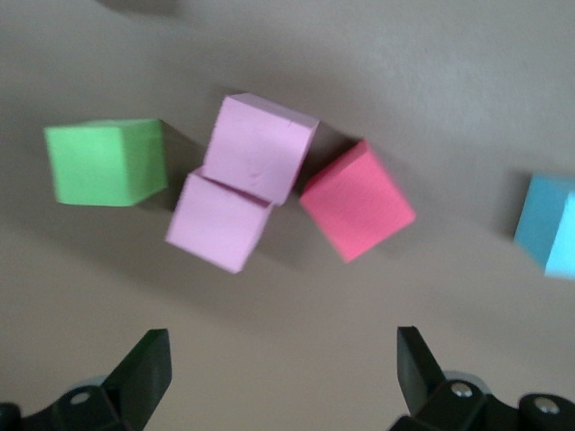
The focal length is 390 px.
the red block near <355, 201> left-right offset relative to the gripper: right 4.5 centimeters
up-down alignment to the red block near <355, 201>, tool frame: up 4.1 centimeters
